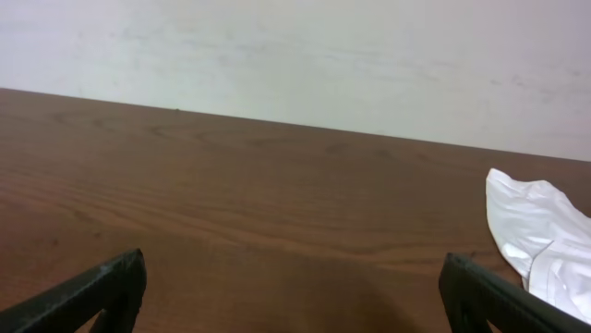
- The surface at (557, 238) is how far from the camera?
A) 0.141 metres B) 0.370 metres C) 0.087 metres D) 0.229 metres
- B) 0.370 metres
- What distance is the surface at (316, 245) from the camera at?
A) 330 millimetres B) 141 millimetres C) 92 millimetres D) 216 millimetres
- A) 330 millimetres
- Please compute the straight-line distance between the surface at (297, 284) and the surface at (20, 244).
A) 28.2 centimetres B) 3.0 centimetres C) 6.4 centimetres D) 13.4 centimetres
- A) 28.2 centimetres
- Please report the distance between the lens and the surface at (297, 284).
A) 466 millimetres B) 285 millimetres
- B) 285 millimetres
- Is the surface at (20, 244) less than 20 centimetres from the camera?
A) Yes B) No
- B) No
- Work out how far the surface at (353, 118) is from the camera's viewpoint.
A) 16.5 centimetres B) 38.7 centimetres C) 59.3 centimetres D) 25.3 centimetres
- C) 59.3 centimetres
